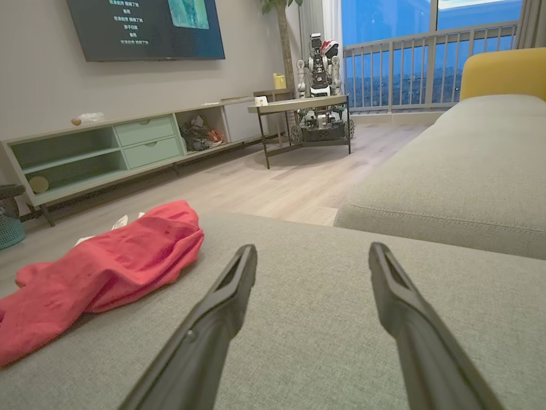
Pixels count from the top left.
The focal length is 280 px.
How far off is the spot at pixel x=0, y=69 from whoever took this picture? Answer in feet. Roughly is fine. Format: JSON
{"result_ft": 5}
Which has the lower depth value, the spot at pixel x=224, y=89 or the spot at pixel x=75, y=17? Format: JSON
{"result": "spot at pixel x=75, y=17"}
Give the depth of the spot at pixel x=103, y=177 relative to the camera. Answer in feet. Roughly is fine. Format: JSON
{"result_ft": 6}
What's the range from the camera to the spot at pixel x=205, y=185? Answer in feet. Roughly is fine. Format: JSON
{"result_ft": 7}
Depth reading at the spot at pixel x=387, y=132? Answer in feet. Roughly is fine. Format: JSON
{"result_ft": 9}
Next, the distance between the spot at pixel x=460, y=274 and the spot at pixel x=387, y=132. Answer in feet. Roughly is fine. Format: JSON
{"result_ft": 9}
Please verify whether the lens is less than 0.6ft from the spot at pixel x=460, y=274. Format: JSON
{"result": false}
